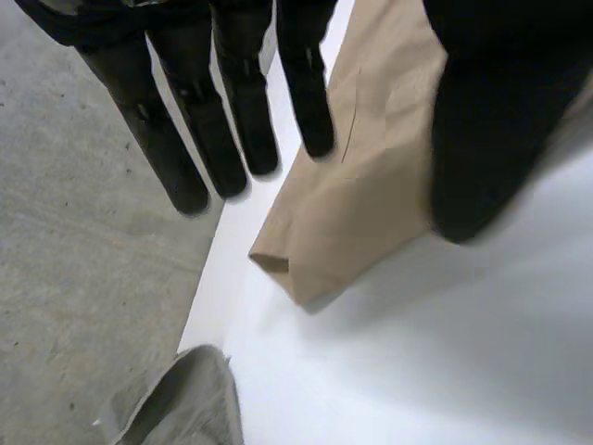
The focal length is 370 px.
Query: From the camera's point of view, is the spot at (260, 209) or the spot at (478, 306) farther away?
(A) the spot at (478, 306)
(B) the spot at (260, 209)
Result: B
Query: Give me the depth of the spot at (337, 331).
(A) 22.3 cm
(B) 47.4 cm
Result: A
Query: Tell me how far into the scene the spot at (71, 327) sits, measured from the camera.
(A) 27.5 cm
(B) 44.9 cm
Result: B
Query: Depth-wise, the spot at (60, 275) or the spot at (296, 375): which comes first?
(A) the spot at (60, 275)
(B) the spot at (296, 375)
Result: B
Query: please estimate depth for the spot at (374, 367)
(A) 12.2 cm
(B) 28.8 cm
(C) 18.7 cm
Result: C
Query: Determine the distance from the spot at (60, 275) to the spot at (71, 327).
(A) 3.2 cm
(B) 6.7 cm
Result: B
